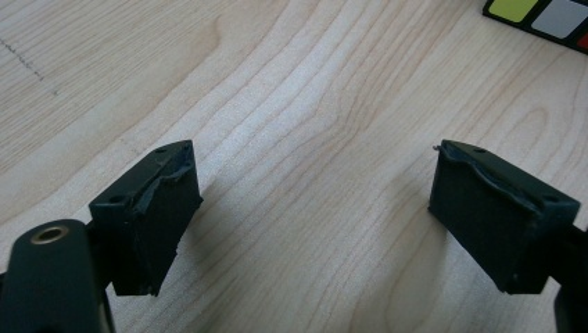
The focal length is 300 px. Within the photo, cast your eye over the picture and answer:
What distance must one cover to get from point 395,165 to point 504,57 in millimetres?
76

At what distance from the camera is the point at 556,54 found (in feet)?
0.43

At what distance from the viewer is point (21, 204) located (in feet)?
0.34

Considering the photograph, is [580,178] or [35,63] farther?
[35,63]

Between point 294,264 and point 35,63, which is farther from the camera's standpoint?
point 35,63

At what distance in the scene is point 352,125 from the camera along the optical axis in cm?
11.3

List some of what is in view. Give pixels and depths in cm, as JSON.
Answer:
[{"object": "cube", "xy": [541, 17], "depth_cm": 12.8}]

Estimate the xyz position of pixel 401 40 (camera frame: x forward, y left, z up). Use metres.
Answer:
(0.131, -0.047, 0.055)

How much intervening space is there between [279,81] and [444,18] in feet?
0.27

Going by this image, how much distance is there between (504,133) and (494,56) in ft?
0.13

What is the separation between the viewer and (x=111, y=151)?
4.40 inches

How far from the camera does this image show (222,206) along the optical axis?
0.337 feet

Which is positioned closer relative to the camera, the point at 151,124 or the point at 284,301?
the point at 284,301

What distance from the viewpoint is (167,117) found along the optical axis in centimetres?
11.7

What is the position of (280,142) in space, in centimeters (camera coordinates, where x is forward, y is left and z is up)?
(11.0, 0.5, 0.9)

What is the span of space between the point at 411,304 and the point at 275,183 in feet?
0.19

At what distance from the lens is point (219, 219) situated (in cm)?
10.1

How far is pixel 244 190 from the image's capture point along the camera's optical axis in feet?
0.34
